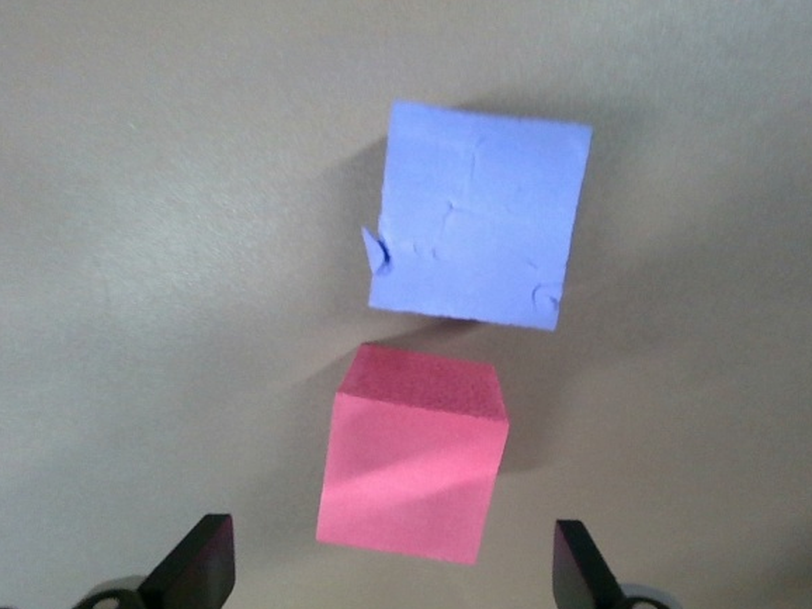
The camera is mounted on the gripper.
How far forward along the approach axis does the pale pink cube at 419,424 sit relative to the gripper's fingertips in meters? Answer in a sentence.
Answer: The forward offset of the pale pink cube at 419,424 from the gripper's fingertips along the gripper's axis is 0.022 m.
how far is the blue cube at 482,189 off the gripper line vertically in the hand cam
[meters] Answer in a sentence.
Answer: In the gripper's frame, the blue cube at 482,189 sits relative to its pointing line, up or down, at 0.107 m up.
To center the gripper on the blue cube at 482,189, go left or right? Answer in a sentence.
Answer: To line up with the blue cube at 482,189, the gripper must shift right.
Please check if the fingers are aligned to the pale pink cube at 419,424 within 0.02 m. True or false?
Answer: false
Depth of the blue cube at 482,189 from the viewer in meters? Answer in a sentence.
Answer: The camera is separated from the blue cube at 482,189 by 0.161 m.
